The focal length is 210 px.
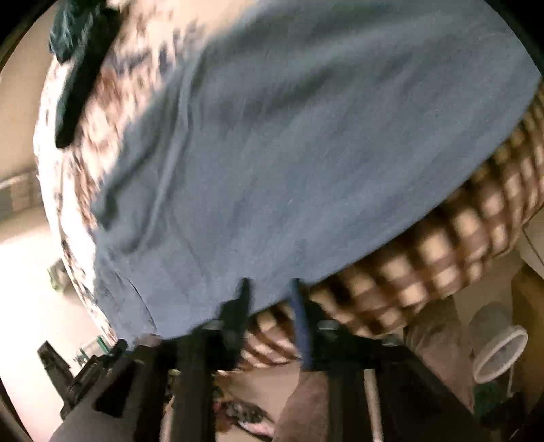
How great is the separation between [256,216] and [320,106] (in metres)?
0.088

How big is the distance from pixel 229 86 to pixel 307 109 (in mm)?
57

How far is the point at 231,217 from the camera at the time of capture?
6.35 inches

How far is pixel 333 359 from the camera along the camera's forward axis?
2.37 inches

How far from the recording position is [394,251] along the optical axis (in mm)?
121

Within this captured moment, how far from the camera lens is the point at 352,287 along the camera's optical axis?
0.142m

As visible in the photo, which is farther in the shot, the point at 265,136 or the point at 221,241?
the point at 221,241

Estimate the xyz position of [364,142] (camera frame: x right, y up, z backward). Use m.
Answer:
(0.056, 0.052, -0.107)

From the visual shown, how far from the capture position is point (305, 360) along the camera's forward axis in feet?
0.216

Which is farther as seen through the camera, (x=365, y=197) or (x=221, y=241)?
(x=221, y=241)

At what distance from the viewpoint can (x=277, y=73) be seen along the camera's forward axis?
4.08 inches

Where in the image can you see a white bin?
(499, 350)

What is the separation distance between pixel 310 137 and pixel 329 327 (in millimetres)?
103

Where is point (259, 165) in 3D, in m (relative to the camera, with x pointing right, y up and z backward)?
(-0.007, 0.045, -0.136)

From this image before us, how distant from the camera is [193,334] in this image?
2.86 inches

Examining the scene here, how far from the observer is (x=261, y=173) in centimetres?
13.8

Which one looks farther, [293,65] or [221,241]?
[221,241]
